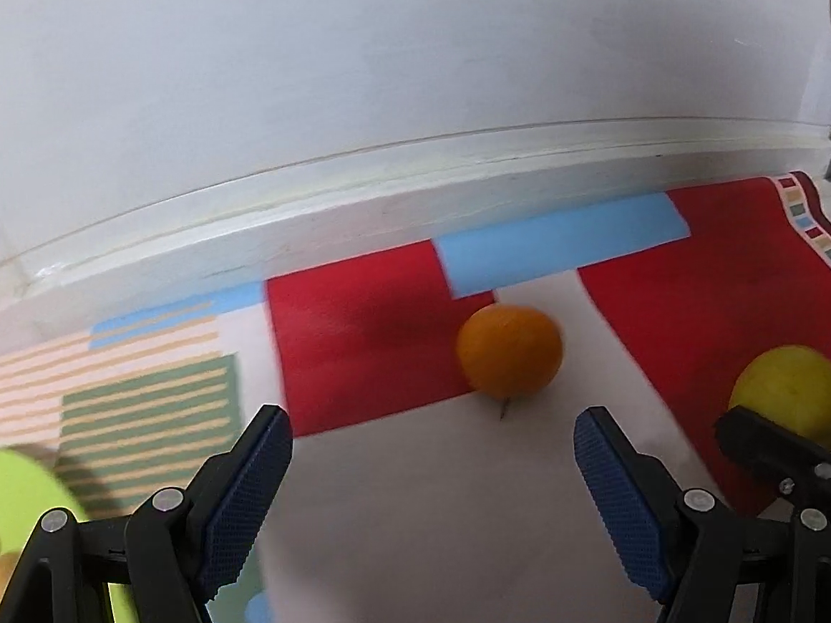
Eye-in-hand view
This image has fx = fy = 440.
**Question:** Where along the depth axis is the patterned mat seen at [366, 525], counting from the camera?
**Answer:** About 13.9 cm

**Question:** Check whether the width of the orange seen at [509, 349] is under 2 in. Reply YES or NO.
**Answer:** YES

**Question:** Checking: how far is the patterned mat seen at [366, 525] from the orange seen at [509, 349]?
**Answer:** About 8.2 cm

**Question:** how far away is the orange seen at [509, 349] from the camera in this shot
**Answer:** About 15.6 cm

